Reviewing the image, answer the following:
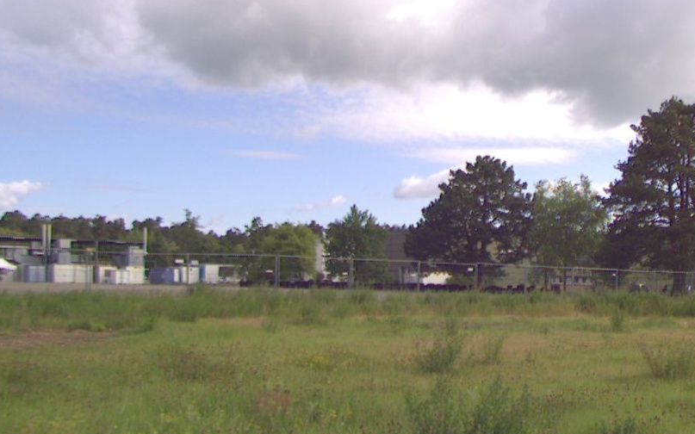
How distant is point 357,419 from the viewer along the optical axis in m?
8.02

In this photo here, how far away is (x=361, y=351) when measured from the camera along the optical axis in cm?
1508

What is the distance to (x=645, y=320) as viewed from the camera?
957 inches

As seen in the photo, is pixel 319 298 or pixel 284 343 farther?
pixel 319 298

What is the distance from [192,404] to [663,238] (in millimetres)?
73768

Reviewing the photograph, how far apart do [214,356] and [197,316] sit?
26.0ft

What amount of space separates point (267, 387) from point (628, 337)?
1304 cm

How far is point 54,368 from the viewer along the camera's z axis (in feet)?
37.2

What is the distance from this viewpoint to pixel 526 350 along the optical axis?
16.1 meters

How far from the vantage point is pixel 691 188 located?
77019 millimetres

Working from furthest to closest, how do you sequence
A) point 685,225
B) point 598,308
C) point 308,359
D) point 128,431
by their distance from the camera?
point 685,225, point 598,308, point 308,359, point 128,431

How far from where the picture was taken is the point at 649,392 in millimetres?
10363

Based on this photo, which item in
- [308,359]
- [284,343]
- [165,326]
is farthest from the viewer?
[165,326]

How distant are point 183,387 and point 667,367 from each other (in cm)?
700

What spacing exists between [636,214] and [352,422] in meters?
73.6

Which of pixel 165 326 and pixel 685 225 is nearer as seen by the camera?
pixel 165 326

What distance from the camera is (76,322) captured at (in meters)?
20.2

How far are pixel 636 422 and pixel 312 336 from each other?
36.6 feet

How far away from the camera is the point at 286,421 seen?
755 cm

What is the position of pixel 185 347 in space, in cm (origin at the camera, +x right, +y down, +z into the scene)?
(-274, 217, 1487)

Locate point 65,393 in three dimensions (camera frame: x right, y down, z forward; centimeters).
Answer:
(-282, 173, 880)

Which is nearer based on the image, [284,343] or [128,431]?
[128,431]

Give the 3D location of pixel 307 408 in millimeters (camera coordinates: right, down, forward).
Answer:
(-374, 1739, 8013)
